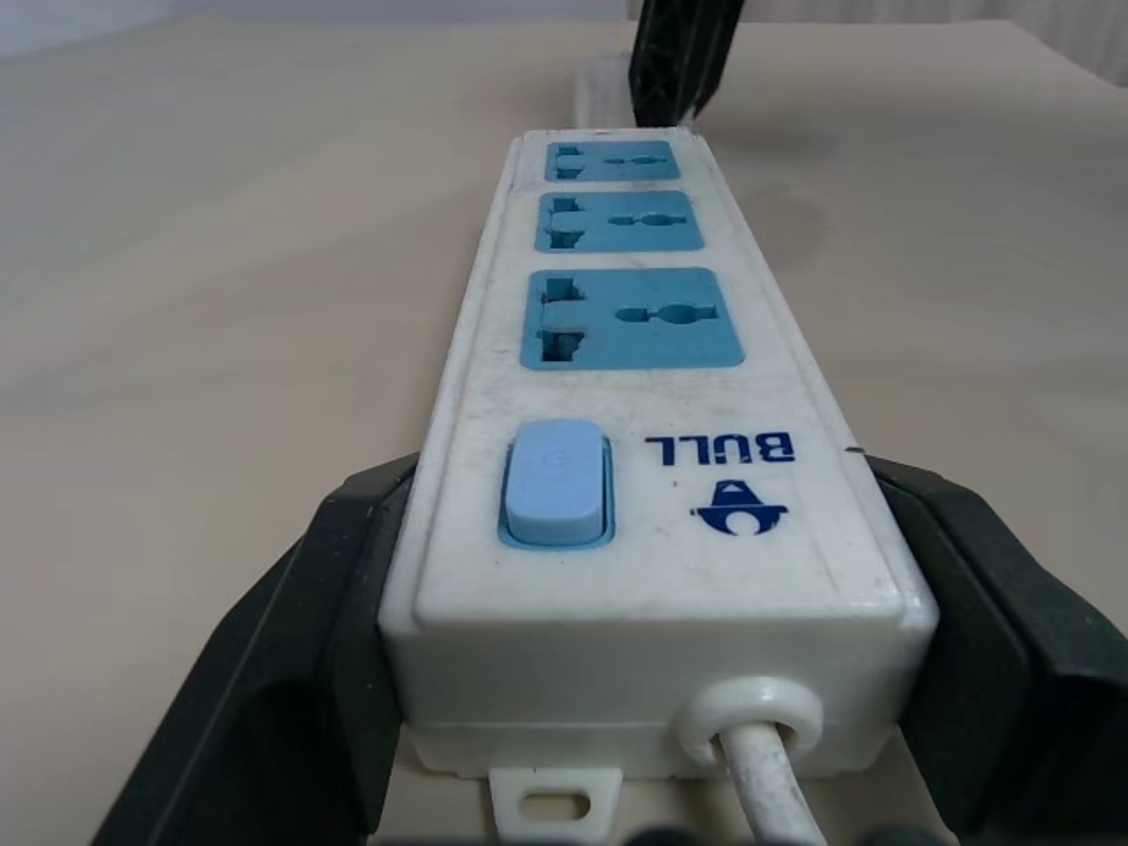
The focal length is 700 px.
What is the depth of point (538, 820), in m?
0.084
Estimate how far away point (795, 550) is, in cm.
7.2
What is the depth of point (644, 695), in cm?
7.3
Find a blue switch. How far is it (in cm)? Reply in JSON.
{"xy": [556, 489], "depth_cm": 7.5}
